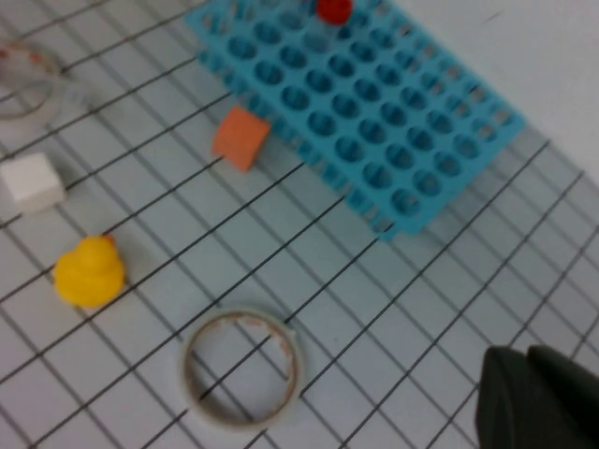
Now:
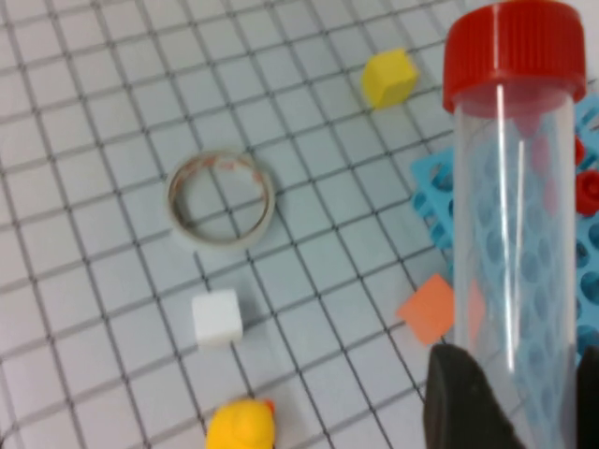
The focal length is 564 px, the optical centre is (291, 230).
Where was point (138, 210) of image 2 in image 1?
out of view
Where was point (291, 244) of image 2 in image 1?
[91, 112]
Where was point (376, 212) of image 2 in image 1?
[168, 72]
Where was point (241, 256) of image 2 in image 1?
[43, 130]
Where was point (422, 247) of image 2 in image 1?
[220, 96]
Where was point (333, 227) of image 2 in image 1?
[129, 92]
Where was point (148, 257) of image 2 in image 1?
out of view
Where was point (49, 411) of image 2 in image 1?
out of view
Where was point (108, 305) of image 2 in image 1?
out of view
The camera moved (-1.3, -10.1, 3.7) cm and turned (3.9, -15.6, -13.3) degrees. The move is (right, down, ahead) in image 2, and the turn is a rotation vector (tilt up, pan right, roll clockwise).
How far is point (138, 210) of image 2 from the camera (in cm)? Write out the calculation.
Same point in image 1: out of view, so can't triangulate
Depth ≈ 48.7 cm
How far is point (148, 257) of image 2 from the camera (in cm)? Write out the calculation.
Same point in image 1: out of view, so can't triangulate
Depth ≈ 47.3 cm
